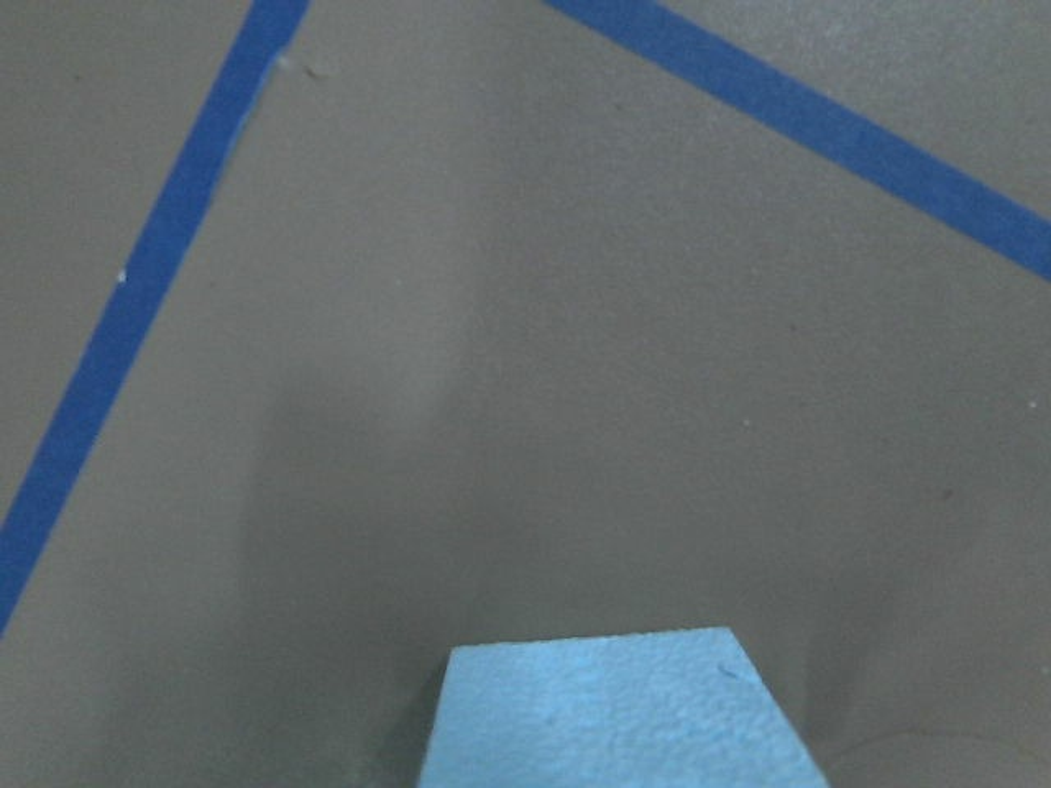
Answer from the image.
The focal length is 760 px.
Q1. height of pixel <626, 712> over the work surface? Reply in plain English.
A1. Its height is 1.4 inches.

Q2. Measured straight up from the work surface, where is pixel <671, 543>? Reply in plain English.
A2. Its height is 0.0 inches.

